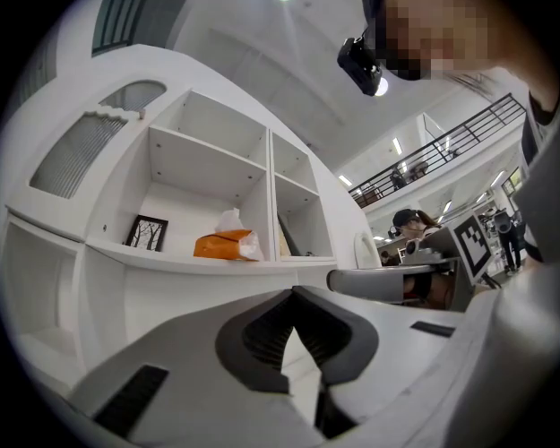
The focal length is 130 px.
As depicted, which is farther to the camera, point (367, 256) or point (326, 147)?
point (326, 147)

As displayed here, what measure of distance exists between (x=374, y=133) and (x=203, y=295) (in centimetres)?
516.2

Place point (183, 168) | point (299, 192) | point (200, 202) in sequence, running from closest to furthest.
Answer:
point (183, 168), point (200, 202), point (299, 192)

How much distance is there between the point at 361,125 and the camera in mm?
3040

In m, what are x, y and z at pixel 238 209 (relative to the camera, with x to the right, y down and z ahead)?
(-0.182, -0.066, 0.583)

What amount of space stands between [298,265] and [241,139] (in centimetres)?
62.9

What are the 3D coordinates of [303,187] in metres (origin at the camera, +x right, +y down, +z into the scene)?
(0.096, -0.151, 0.544)

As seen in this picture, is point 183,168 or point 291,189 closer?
point 183,168

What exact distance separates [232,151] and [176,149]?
381 mm

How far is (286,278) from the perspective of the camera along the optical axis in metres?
0.598

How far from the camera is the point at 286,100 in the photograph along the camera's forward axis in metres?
2.615

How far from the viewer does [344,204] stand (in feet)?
4.818

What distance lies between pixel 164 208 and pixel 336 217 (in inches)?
48.12

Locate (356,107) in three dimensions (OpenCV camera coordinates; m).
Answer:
(2.010, -3.112, 2.650)

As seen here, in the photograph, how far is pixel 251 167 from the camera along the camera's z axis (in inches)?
16.57

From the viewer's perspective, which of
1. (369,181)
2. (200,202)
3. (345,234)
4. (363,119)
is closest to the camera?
(200,202)

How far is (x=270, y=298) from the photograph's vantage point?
0.297 ft

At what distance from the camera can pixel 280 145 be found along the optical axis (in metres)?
0.644

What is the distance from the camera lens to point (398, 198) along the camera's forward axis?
266.6 centimetres

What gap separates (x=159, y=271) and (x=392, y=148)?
5.703 metres

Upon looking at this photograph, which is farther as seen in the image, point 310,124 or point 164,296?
point 310,124

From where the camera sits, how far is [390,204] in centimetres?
285.5

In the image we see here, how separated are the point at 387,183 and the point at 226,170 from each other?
4.694 m
